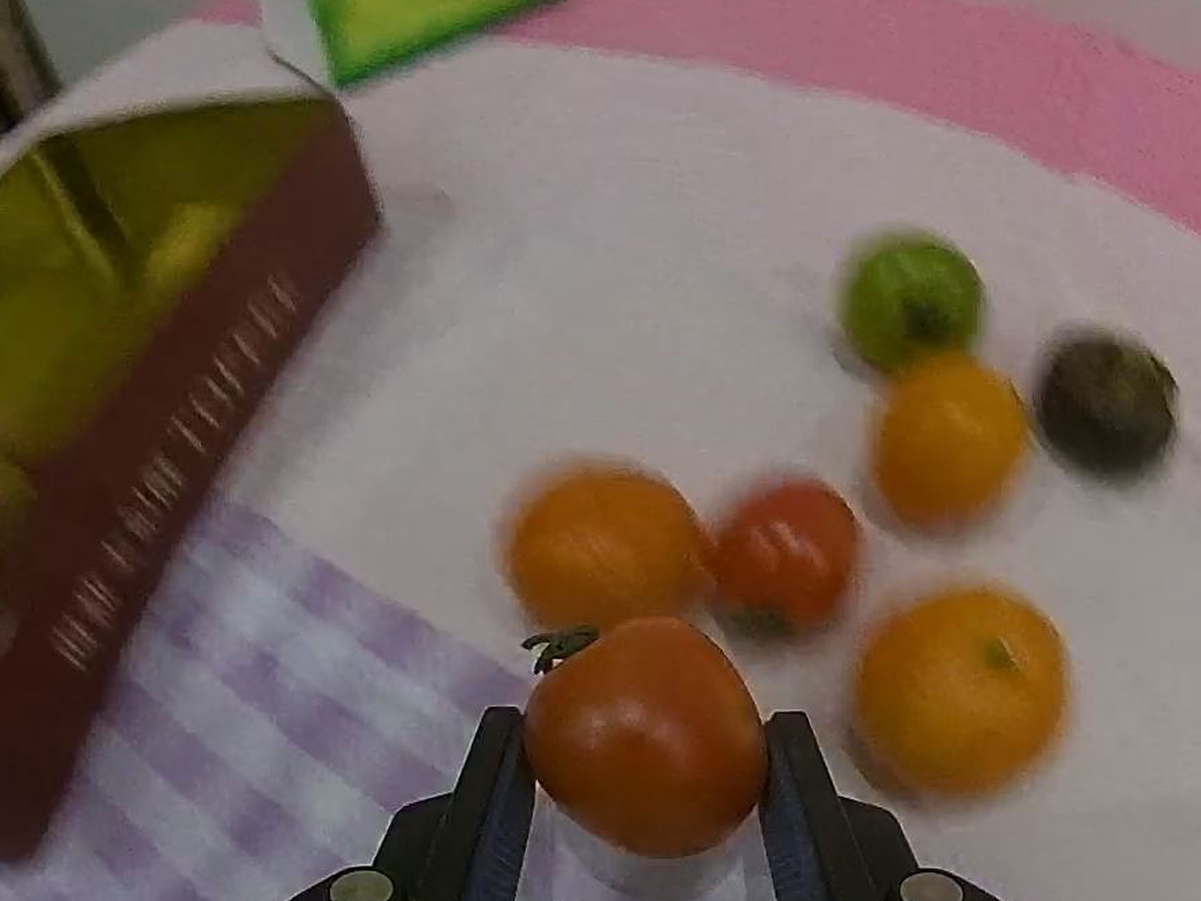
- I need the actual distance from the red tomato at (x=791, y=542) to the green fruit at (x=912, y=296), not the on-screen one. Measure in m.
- 0.074 m
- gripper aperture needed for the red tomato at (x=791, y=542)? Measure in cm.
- 2.8 cm
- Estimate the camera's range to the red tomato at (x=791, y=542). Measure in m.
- 0.155 m
